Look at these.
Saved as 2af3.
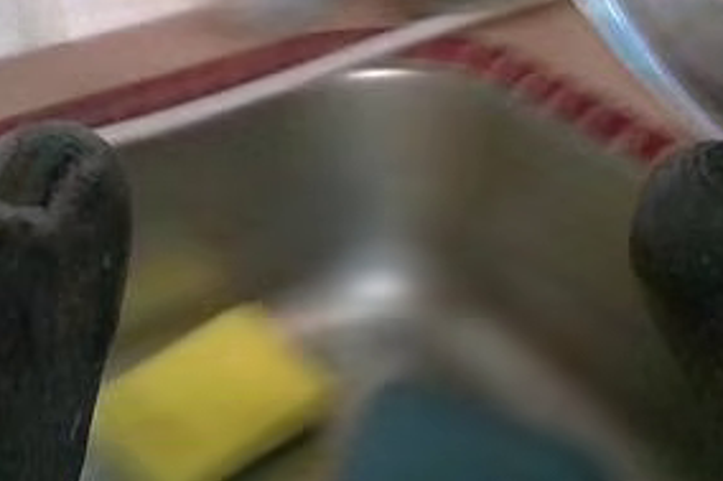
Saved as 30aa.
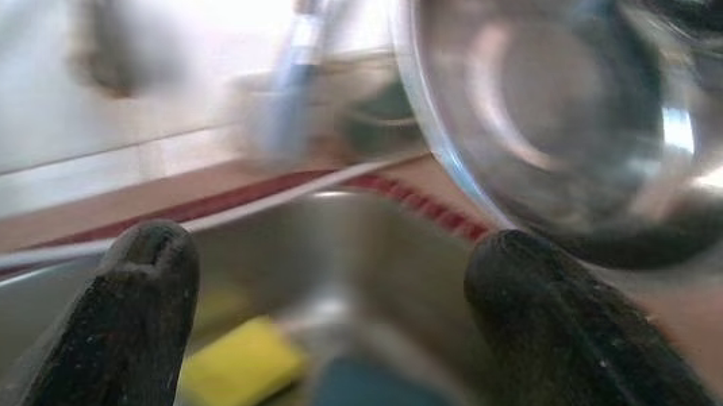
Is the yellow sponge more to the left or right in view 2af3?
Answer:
left
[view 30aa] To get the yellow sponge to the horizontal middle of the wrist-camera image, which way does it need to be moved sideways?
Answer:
right
